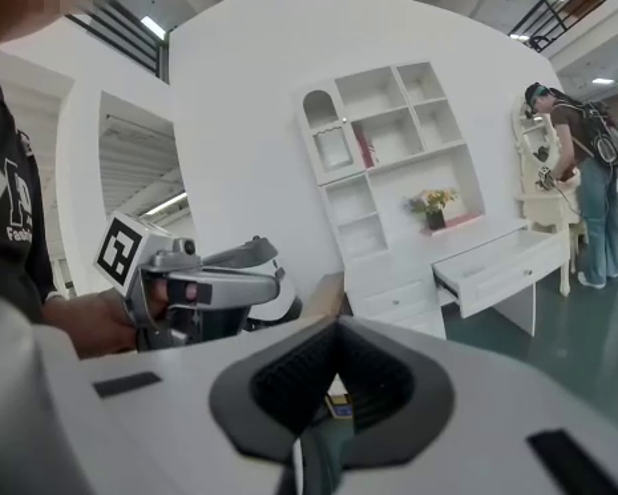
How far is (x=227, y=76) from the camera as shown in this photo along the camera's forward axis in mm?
1335

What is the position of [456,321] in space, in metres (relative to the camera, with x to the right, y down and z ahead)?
(1.053, 0.581, 1.211)

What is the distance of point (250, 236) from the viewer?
1.549 metres

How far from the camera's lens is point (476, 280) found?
0.537 m

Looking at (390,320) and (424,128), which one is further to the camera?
(424,128)

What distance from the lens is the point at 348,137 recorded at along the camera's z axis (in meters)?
1.042

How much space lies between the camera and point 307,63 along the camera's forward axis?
120.0cm

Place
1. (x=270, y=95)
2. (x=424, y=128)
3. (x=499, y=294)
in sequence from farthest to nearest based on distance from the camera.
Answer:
1. (x=270, y=95)
2. (x=424, y=128)
3. (x=499, y=294)

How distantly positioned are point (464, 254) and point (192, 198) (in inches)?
77.22

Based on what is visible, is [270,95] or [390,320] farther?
[270,95]

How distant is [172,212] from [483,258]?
176.60 inches

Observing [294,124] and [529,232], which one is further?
[294,124]

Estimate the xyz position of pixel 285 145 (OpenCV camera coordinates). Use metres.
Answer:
(-0.193, -0.736, 1.363)

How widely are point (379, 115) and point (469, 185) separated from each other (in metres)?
0.787

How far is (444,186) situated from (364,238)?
717 millimetres

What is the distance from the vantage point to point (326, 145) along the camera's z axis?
1.100 meters

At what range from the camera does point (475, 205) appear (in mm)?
1073

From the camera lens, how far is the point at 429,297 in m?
0.805

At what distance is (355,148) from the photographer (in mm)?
1050

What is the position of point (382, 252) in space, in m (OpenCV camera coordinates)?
(0.442, 0.035, 1.173)

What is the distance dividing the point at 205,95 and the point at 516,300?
2.865 meters

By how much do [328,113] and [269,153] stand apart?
544mm

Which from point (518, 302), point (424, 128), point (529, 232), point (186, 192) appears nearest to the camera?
point (529, 232)
